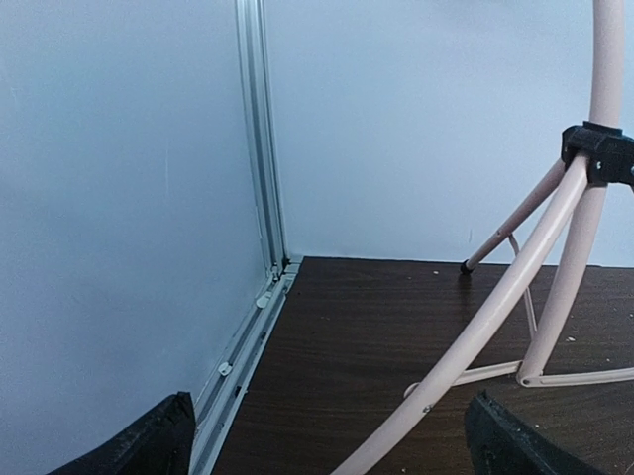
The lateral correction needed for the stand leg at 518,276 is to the right.
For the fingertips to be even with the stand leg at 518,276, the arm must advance 6.0 centimetres.
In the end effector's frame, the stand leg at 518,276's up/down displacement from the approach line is 1.6 centimetres up.
